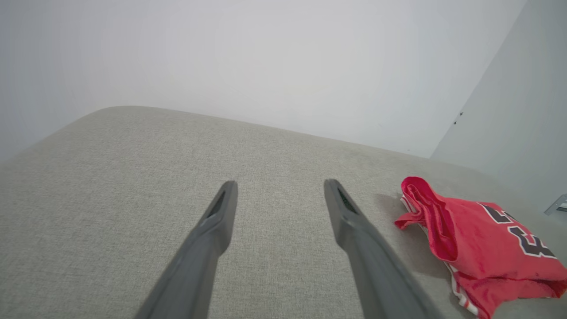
Query: Find the depth of the garment @ (478, 247).
Result: 25.3cm
Query: What is the direct line distance between the surface at (271, 119) and the surface at (188, 224)?
Result: 52.4cm
Query: Depth to the surface at (153, 19), please.
Result: 55.9cm
